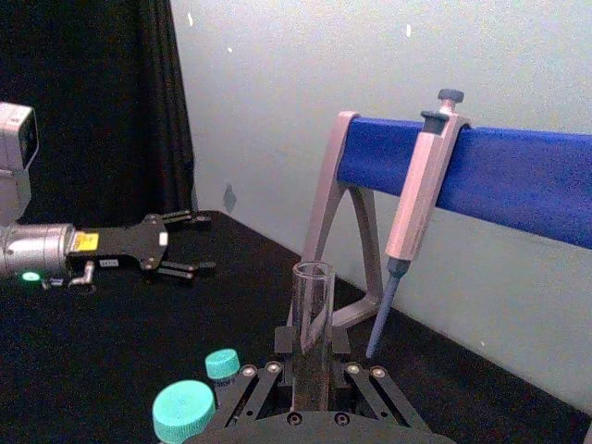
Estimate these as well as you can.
Camera-to-spot at pixel (361, 343) range? No need to be exact.
18 in

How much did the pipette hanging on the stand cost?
The photo doesn't show what the pipette cost, so I can't tell.

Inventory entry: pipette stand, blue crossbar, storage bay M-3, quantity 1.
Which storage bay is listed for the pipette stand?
The pipette stand is listed under storage bay M-3.

how far away is the spot at pixel (550, 51) from the test tube at pixel (312, 310)
No need to be exact.
13 in

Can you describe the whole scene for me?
A gripper in the foreground holds a clear glass tube over a black surface, with two teal-capped containers just to its left. A pipette hangs on a stand with a blue crossbar at the right, in front of a pale wall. Another robot arm with a black gripper reaches in from the left, near a dark curtain.

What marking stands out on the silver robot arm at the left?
There is a yellow label on it, near where the black gripper attaches.

distance from the spot at pixel (51, 357) to the spot at pixel (402, 257)? No need to be exact.
16 in

